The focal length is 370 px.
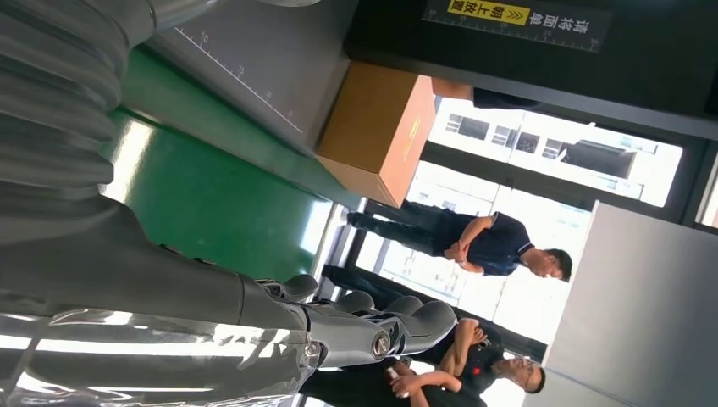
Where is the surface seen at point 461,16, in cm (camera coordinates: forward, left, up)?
(43.4, -12.4, 23.0)

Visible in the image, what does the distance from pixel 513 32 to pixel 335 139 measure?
0.843ft

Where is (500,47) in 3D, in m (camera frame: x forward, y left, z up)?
(0.419, -0.165, 0.185)

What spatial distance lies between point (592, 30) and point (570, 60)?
0.04 meters

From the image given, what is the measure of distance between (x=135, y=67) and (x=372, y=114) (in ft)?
1.00

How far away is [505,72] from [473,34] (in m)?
0.06

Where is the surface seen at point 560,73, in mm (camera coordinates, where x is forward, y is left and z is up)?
(399, -224, 149)

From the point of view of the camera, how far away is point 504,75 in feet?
1.36

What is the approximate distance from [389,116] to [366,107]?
0.117 ft

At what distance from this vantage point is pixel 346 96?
512 mm

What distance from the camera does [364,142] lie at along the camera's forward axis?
514 millimetres

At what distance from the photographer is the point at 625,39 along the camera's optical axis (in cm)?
38.3

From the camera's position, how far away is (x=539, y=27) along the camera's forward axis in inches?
16.11

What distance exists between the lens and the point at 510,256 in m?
1.97

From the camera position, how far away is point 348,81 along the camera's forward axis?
20.10 inches

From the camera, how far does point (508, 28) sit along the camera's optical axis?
418 mm

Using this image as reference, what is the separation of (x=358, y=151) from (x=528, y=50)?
0.792 ft

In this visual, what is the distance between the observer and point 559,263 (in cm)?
188.5
